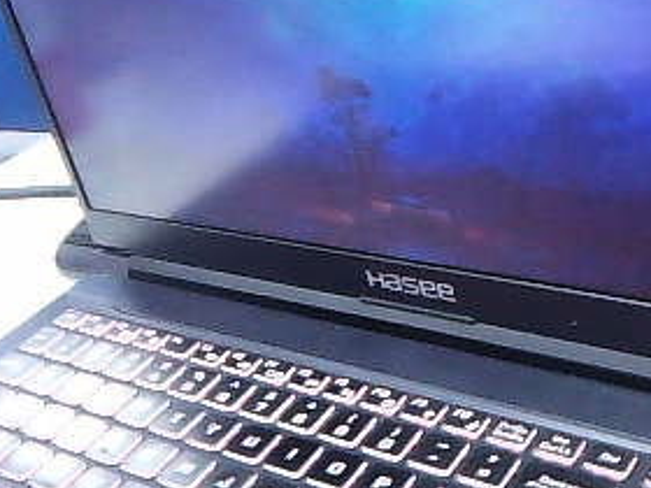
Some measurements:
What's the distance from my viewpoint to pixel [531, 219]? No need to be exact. 33 cm.
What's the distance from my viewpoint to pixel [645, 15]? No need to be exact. 27 cm.
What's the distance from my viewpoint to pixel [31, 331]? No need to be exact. 46 cm.
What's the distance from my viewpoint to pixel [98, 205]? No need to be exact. 47 cm.
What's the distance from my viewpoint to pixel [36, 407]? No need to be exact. 40 cm.
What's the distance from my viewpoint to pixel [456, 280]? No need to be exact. 36 cm.
